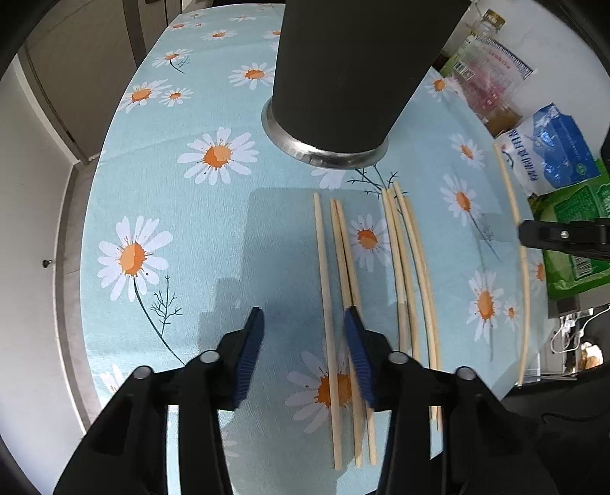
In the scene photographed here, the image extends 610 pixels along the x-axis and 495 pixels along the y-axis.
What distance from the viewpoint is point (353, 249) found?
6.28 inches

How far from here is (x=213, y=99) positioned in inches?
7.22

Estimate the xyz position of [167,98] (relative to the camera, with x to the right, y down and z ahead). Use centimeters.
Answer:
(-14.8, -16.7, 17.6)

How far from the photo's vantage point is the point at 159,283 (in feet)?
0.421

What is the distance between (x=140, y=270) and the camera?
5.03 inches

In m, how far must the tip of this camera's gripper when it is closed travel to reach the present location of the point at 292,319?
0.012

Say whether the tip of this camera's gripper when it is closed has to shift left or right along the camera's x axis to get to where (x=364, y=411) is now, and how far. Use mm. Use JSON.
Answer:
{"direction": "right", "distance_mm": 38}

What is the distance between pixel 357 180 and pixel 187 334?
0.164 m

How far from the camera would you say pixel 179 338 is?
121 millimetres

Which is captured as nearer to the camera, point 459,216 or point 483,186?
point 459,216

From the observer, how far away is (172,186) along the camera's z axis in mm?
149

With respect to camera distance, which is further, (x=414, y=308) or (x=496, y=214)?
(x=496, y=214)

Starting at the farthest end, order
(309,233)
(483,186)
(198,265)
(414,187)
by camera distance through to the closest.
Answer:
(483,186) → (414,187) → (309,233) → (198,265)

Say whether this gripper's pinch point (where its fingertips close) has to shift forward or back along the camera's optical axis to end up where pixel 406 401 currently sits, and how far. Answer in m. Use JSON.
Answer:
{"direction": "back", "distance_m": 0.075}

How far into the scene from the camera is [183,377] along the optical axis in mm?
65

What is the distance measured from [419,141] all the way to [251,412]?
286 millimetres

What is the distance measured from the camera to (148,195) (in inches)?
5.65

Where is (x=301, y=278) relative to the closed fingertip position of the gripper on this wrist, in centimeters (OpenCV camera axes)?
(-0.3, -2.0, 1.6)

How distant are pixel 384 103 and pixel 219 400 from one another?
0.180 metres

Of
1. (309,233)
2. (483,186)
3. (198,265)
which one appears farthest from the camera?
(483,186)

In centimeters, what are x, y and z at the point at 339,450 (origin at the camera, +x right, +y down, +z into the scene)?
(2.2, 13.0, 11.5)

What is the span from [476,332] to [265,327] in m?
0.176

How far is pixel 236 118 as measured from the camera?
17.8cm

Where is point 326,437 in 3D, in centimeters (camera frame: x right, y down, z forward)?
(1.3, 11.7, 11.7)

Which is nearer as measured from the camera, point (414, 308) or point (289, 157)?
point (414, 308)

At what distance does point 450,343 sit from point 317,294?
0.380 ft

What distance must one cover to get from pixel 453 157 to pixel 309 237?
0.683 feet
